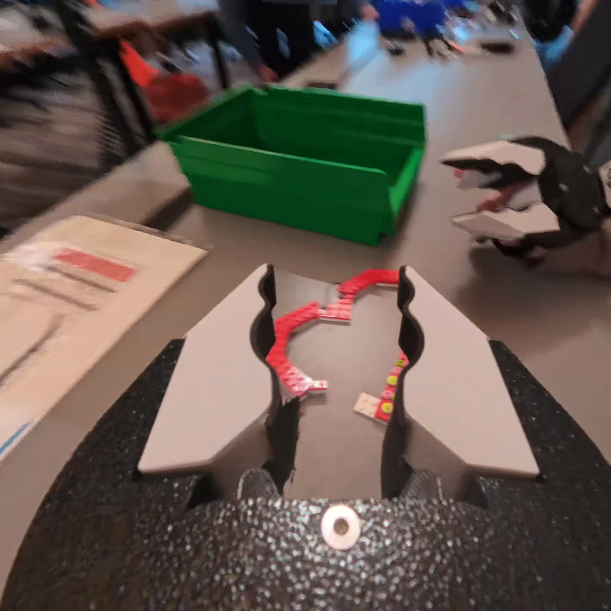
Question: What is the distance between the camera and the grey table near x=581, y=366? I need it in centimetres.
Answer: 26.7 centimeters

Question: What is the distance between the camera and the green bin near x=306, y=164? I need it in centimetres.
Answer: 34.1 centimeters

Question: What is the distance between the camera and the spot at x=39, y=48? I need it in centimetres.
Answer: 135.3 centimeters

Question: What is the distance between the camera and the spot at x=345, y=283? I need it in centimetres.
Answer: 34.5 centimeters

